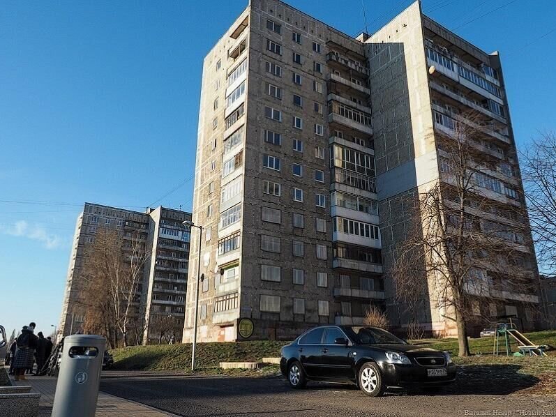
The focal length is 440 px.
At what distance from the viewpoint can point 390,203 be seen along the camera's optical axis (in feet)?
149

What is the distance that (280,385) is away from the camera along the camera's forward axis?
1248 centimetres

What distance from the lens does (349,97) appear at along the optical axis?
5109 cm

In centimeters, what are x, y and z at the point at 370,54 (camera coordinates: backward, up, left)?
(-5373, 1886, -1133)

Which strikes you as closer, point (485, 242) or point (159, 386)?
point (159, 386)

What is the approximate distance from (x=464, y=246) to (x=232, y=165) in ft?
94.1

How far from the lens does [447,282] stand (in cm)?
1856

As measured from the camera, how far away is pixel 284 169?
141 feet

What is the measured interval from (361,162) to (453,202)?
28.4 metres

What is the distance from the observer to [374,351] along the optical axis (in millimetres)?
9196

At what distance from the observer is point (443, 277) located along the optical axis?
18.7 meters

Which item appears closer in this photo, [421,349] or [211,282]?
[421,349]

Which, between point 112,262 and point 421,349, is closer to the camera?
point 421,349

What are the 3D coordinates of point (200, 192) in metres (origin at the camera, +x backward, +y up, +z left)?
(-49.52, 1.84, 8.65)

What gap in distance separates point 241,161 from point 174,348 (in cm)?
1847

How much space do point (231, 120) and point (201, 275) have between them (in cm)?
1591

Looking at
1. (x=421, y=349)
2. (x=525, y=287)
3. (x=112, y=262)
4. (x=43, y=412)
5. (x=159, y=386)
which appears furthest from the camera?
(x=112, y=262)

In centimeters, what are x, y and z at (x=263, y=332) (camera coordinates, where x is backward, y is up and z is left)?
(-3687, -1038, 122)

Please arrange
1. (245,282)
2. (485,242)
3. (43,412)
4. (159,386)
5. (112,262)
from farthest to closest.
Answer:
(112,262) → (245,282) → (485,242) → (159,386) → (43,412)

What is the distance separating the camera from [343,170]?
46.3 m

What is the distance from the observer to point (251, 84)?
143 feet

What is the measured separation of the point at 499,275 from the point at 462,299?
9.22ft

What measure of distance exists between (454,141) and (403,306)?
25.1m
